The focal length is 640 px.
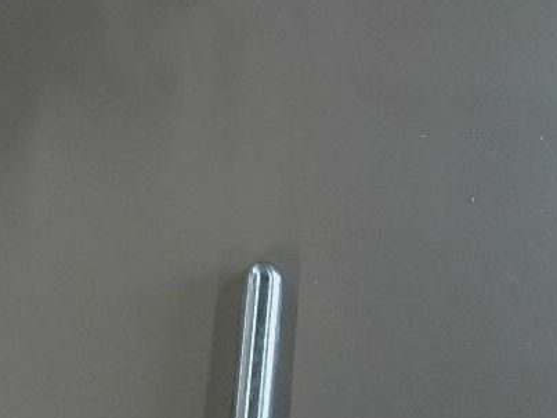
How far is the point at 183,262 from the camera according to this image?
382 millimetres

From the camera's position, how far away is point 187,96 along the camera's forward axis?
391 mm

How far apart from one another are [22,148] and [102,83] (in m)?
0.06

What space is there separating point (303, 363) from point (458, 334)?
95 millimetres

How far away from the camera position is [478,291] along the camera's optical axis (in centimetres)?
39.9

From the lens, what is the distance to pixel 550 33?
16.52 inches

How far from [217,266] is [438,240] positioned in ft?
0.45

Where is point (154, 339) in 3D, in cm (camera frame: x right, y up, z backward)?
(-7.4, -7.7, -37.6)

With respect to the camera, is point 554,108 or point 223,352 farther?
point 554,108

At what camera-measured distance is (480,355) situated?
39.6 centimetres

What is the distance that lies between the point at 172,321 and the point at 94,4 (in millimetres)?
199

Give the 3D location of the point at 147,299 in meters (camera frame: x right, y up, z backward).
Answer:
(-0.078, -0.054, -0.377)

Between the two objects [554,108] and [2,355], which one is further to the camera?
[554,108]

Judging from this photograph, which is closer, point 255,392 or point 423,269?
point 255,392

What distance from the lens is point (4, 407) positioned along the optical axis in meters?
0.36

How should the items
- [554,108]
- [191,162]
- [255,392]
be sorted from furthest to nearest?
[554,108] → [191,162] → [255,392]

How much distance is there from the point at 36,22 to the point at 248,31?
0.13 metres

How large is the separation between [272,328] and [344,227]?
0.250 feet

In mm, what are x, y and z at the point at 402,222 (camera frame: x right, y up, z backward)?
(75, -8, -398)

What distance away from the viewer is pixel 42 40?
15.16 inches

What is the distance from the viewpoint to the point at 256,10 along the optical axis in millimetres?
401

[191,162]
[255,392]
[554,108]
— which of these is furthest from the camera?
[554,108]

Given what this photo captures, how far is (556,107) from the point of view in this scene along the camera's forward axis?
1.363 feet
